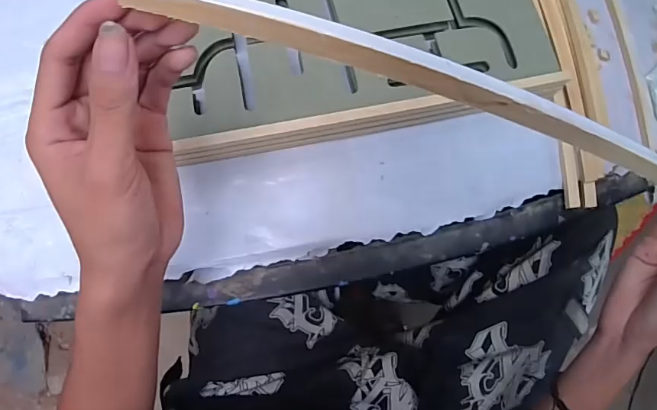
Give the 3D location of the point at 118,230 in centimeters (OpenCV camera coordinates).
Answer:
(-9.3, 1.3, 19.6)

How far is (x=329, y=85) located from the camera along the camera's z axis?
38.2 centimetres

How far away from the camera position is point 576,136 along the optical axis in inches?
7.95

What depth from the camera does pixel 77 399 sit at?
278mm

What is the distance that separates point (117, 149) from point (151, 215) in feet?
0.131

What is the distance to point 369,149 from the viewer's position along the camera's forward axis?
0.407 m

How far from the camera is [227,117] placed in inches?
14.45

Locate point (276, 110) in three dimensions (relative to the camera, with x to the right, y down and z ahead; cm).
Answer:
(-4.1, -7.5, 36.9)

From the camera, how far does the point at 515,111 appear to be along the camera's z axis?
195 mm

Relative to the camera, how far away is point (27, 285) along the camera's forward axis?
14.16 inches

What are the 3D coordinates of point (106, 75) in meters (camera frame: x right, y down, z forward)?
(-0.090, -0.053, 0.172)

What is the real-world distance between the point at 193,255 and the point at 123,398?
140 millimetres

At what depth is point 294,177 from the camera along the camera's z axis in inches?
15.70

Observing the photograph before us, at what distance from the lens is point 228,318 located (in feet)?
1.563
